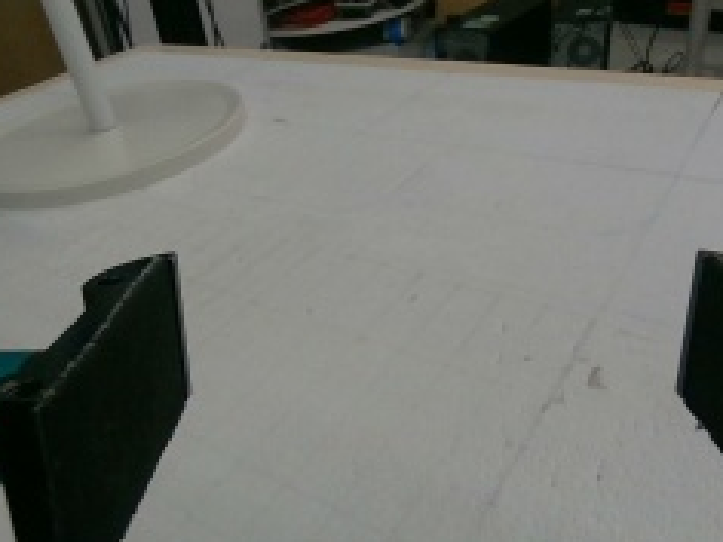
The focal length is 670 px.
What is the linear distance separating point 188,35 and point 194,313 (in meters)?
1.390

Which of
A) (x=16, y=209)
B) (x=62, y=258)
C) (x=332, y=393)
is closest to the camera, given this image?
(x=332, y=393)

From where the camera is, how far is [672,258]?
0.936 feet

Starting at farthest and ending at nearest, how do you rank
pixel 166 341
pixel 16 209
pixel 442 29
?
pixel 442 29 → pixel 16 209 → pixel 166 341

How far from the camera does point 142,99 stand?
0.544m

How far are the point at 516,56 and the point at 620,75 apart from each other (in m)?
1.415

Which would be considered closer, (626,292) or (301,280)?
(626,292)

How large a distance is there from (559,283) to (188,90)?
38.1cm

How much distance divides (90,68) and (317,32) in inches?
100.27

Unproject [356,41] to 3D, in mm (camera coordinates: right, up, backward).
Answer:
(-20, 1004, -2901)

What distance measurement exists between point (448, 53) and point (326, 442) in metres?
1.669

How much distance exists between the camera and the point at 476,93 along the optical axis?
1.586ft

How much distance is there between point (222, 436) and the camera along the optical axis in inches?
9.21

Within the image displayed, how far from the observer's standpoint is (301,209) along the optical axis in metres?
0.368

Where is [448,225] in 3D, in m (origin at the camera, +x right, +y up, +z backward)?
(0.044, 0.023, -0.335)

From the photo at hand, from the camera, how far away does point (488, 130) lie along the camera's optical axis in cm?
42.5

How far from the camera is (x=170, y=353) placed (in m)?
0.096

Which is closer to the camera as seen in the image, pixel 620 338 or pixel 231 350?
pixel 620 338

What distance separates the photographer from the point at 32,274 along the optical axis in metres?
0.349

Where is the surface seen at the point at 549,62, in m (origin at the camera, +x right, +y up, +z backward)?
(0.512, 0.566, -1.798)

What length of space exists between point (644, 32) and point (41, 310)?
276.3cm

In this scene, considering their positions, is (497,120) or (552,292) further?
(497,120)

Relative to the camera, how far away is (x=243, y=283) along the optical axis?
315 mm
